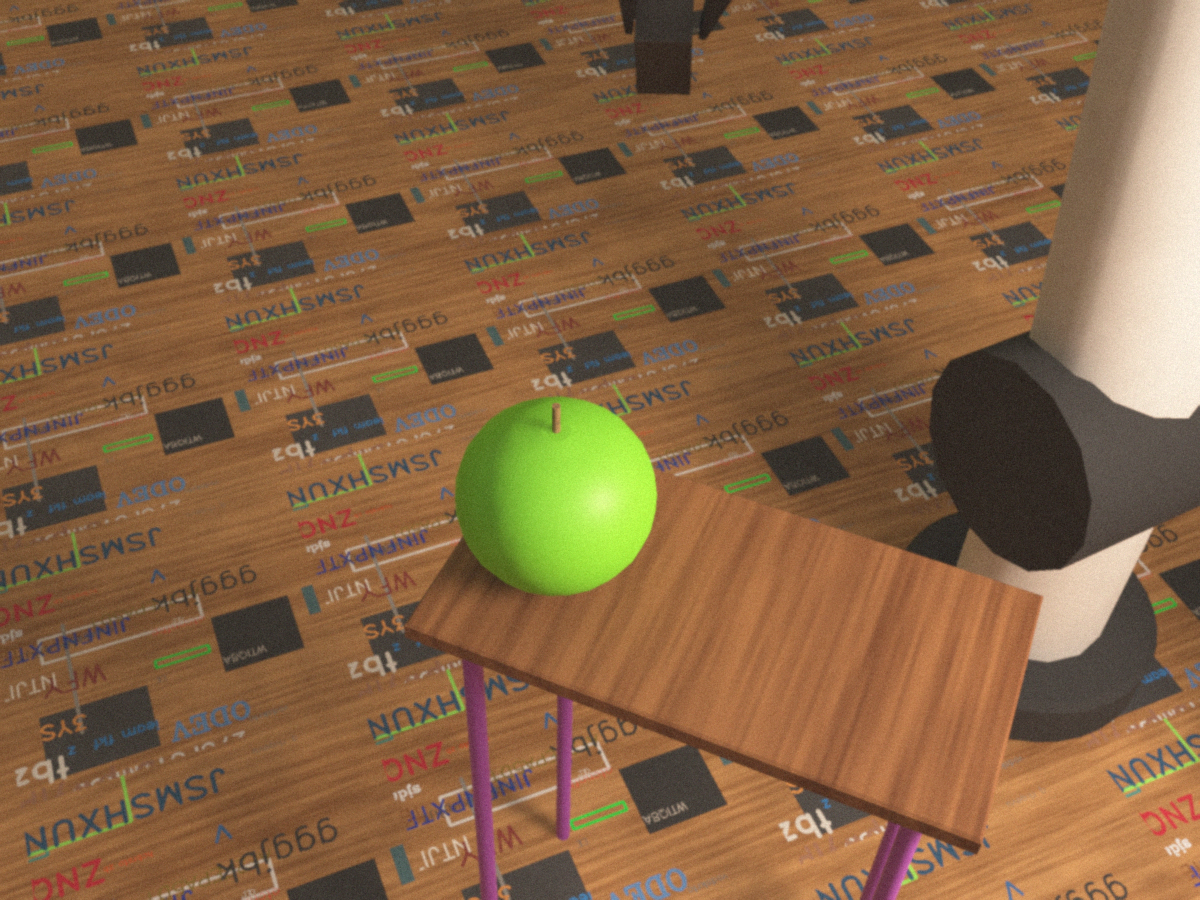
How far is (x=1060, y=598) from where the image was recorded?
65.9cm

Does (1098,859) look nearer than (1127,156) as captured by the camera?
No

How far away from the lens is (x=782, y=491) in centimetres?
81.9

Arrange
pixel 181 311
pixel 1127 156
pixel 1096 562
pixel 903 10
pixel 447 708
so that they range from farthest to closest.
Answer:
pixel 903 10, pixel 181 311, pixel 447 708, pixel 1096 562, pixel 1127 156

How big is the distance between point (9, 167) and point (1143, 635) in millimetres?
856

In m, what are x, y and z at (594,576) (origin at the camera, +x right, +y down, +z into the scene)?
(-0.002, 0.037, 0.401)

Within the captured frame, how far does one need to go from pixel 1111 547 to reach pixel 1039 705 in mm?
97

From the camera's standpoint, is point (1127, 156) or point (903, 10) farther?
point (903, 10)

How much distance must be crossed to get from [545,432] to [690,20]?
1.720 ft

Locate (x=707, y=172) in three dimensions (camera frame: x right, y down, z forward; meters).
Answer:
(0.083, -0.214, 1.046)

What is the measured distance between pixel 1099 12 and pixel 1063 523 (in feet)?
2.701

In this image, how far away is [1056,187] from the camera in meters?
1.045

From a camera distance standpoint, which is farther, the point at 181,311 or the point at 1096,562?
the point at 181,311

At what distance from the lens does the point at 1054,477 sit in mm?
579

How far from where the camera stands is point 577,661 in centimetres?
41.0

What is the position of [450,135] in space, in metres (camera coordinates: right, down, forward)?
(-0.118, -0.249, 1.071)

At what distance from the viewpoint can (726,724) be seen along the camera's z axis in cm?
39.6

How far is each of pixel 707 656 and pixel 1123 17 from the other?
0.279 metres

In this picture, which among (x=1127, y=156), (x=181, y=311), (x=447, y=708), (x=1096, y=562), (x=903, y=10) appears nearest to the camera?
(x=1127, y=156)

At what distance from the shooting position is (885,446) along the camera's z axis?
84.8 centimetres

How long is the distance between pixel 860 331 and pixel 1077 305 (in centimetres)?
36.6

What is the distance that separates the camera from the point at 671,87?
899 millimetres

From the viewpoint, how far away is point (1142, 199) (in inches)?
20.17
